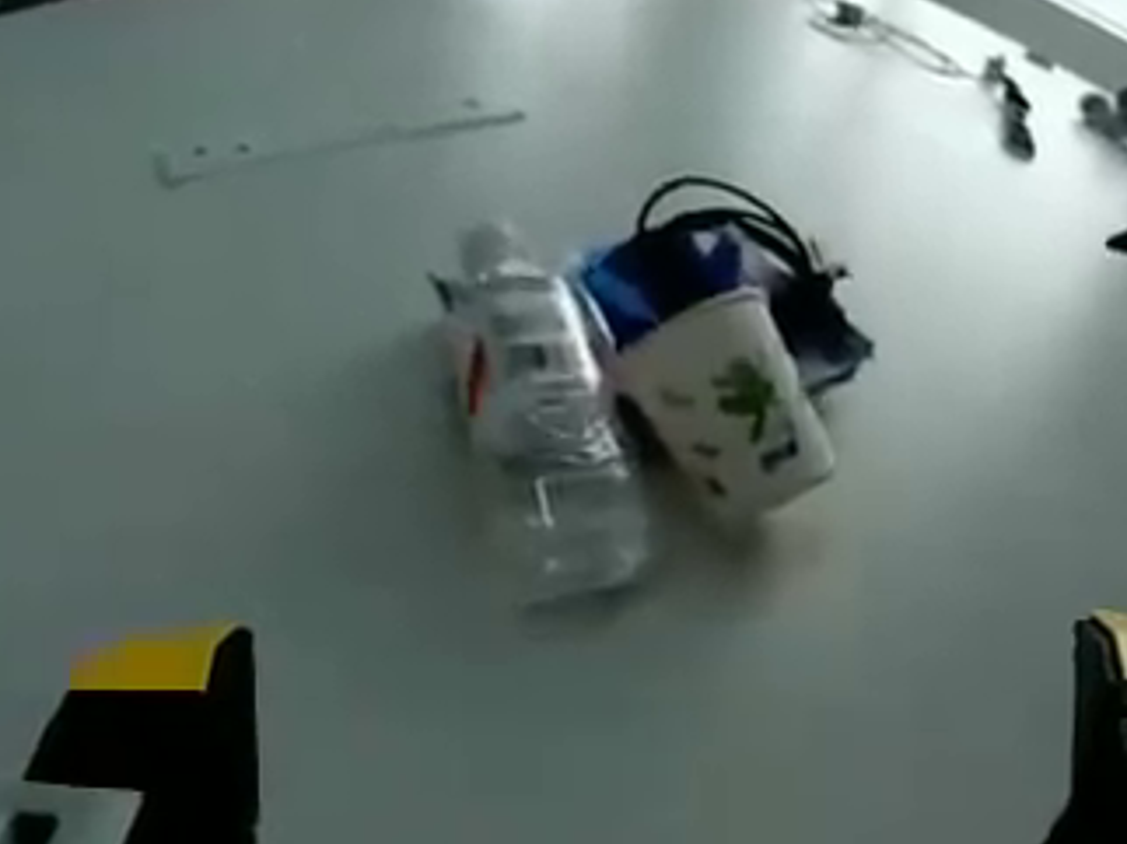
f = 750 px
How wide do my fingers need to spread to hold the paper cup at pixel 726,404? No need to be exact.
To fit around the paper cup at pixel 726,404, the fingers should spread 2 in.
